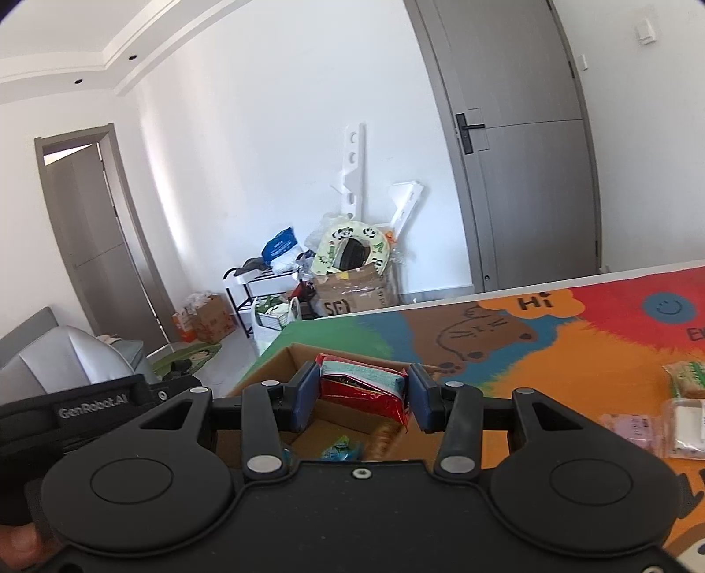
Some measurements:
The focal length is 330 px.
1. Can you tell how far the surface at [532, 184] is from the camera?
Roughly 1.592 m
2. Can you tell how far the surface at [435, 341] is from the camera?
Roughly 0.430 m
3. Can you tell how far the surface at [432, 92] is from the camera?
Roughly 1.521 m
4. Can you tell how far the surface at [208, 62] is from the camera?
Roughly 1.679 m
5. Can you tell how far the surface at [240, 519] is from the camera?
Roughly 0.041 m
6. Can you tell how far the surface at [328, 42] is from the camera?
Roughly 1.507 m
